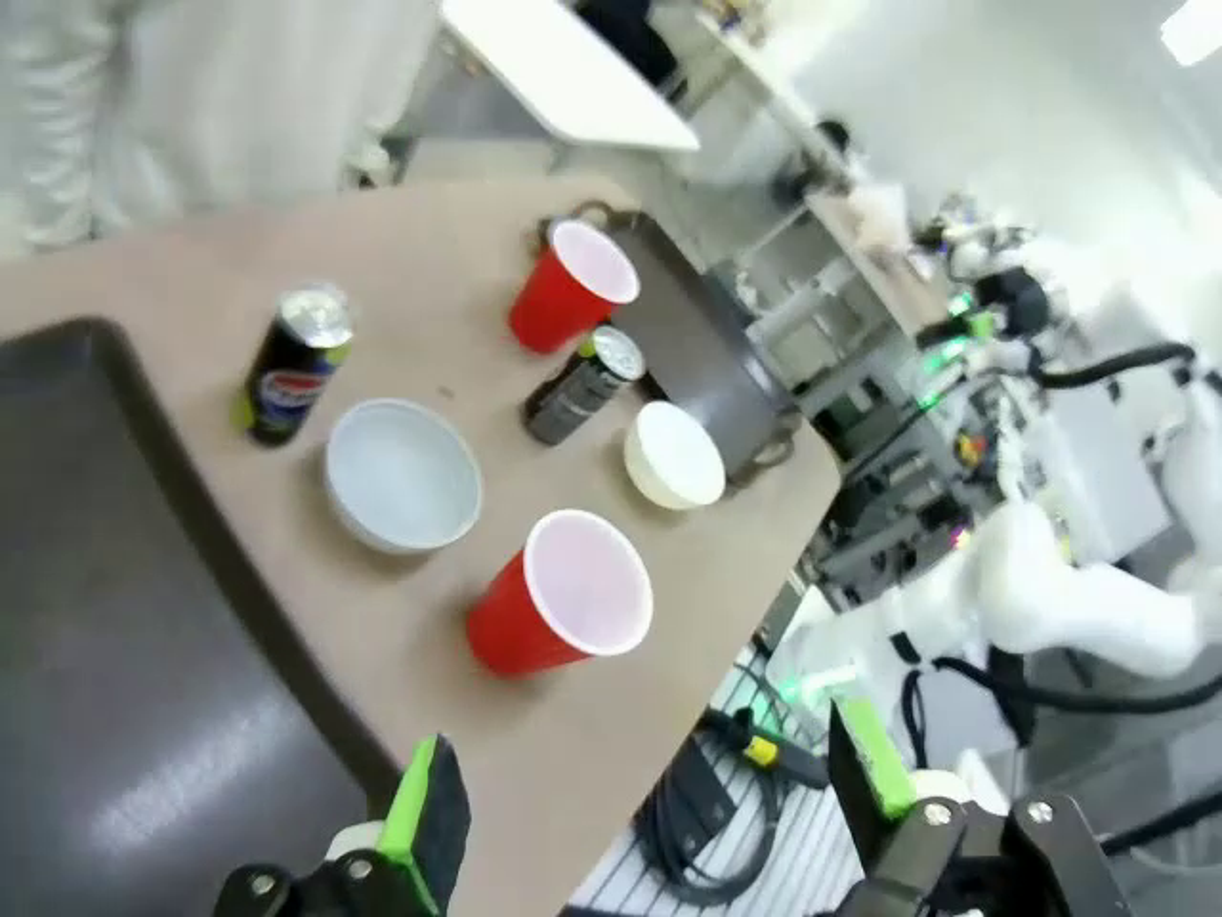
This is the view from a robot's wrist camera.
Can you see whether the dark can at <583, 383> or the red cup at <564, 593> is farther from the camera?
the dark can
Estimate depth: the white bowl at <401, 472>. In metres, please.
0.495 m
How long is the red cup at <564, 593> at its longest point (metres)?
0.124 m
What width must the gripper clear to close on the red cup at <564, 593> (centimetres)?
8.9 cm
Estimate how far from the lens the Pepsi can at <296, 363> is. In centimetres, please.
37.5 cm
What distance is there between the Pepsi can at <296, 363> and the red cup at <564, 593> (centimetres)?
22.8 cm
